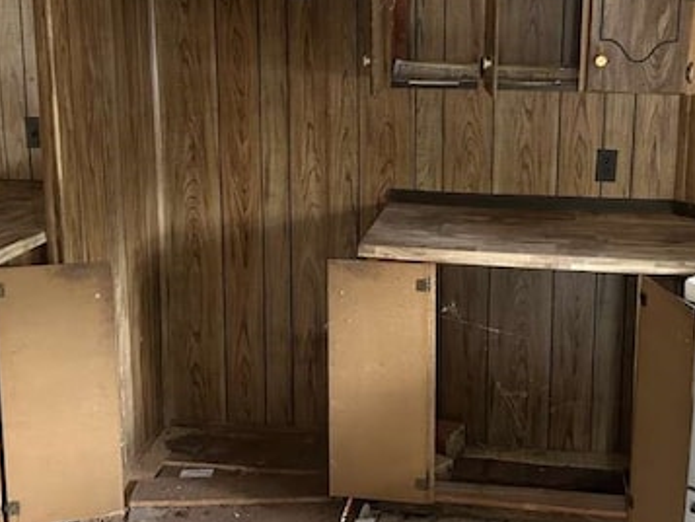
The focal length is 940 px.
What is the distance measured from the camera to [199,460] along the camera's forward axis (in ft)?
10.5

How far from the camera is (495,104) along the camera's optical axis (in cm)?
297

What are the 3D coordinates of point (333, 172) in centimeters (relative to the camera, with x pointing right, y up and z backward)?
(-4, 30, -313)

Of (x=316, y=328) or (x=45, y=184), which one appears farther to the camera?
(x=316, y=328)

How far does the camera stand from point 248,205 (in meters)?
3.22

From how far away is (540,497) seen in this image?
111 inches

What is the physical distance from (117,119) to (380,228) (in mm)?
876

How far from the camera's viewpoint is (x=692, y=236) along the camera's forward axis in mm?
2646

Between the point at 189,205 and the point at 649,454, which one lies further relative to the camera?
the point at 189,205

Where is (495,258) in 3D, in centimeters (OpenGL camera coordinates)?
(40, 1, -251)

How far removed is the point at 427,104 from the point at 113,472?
1456 mm

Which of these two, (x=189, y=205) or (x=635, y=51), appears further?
(x=189, y=205)

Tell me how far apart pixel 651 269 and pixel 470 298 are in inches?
32.7

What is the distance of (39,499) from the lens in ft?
9.10

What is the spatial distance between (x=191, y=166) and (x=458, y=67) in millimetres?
974

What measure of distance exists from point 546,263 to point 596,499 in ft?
2.60

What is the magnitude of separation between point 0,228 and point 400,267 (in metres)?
1.09

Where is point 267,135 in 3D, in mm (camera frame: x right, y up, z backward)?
(-263, 419, -3138)

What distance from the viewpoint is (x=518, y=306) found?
10.2 feet

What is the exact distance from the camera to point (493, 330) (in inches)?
124

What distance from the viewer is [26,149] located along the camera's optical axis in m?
3.10
